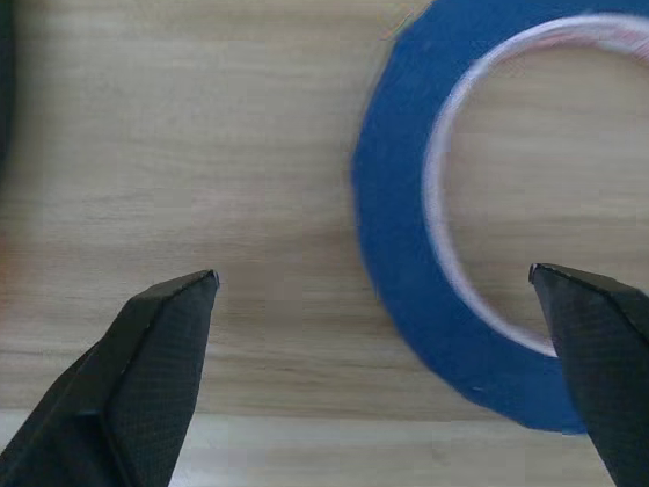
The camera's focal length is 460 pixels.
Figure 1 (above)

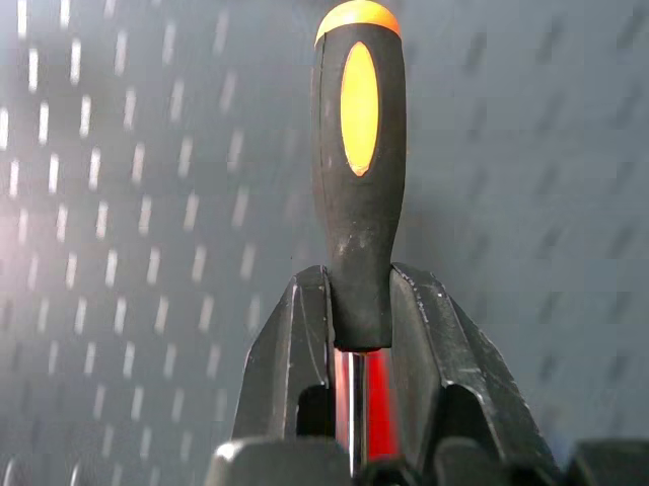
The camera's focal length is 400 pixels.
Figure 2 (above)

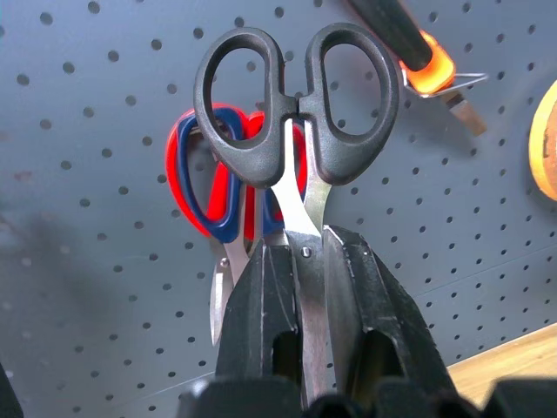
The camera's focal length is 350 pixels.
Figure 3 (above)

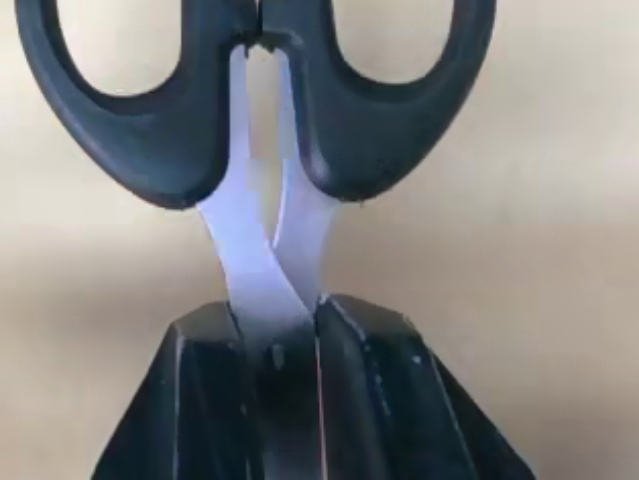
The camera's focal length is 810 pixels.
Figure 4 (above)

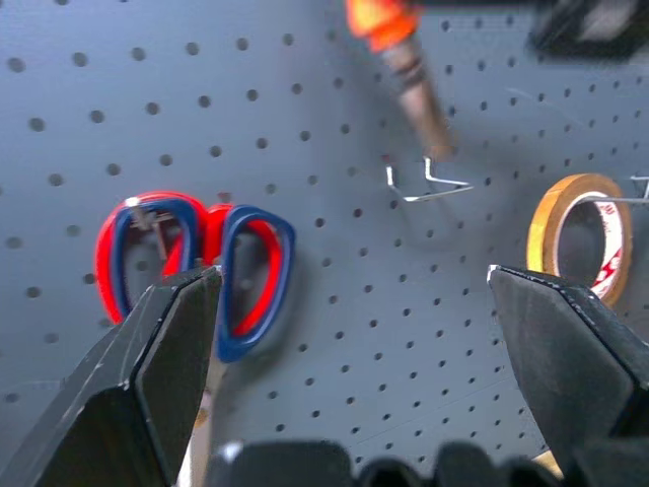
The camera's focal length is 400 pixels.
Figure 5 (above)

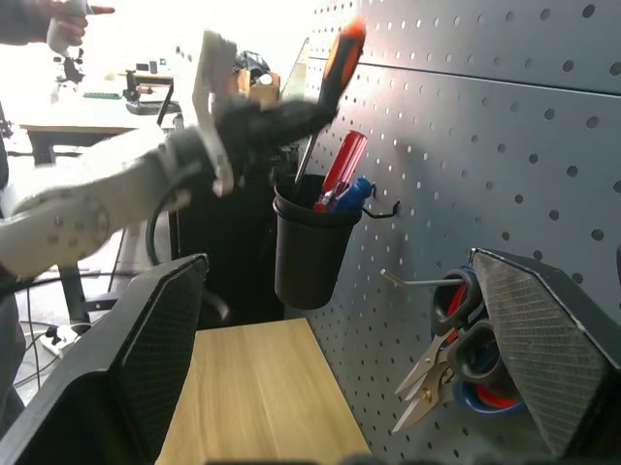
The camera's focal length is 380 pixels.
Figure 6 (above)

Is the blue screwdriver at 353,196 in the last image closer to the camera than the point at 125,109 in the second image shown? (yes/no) No
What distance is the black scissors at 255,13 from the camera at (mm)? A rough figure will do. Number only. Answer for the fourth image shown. 95
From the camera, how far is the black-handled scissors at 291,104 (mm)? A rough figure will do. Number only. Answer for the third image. 103
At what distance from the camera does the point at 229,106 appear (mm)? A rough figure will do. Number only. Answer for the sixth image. 279
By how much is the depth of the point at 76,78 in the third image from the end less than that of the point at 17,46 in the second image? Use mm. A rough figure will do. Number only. 82
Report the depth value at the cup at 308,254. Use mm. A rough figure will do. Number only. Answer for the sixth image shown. 355
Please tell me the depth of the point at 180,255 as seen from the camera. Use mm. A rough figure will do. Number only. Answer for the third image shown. 232
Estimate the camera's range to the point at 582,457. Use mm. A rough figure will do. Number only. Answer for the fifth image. 51
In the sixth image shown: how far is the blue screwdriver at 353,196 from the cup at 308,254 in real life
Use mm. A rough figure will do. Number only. 68
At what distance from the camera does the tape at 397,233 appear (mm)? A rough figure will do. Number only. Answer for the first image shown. 115
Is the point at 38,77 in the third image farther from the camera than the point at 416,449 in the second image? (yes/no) Yes
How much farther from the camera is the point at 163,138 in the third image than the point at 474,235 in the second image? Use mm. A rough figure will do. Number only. 46
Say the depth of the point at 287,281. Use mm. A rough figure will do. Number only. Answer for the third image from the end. 95
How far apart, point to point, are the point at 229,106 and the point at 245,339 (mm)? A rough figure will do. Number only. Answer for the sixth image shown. 381
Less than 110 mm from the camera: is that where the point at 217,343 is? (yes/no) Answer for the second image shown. No
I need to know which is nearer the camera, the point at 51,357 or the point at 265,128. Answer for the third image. point at 265,128
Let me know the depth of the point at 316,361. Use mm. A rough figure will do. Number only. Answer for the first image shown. 120
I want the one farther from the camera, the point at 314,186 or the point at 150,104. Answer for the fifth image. point at 314,186
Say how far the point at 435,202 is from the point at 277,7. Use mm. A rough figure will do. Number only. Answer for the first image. 64
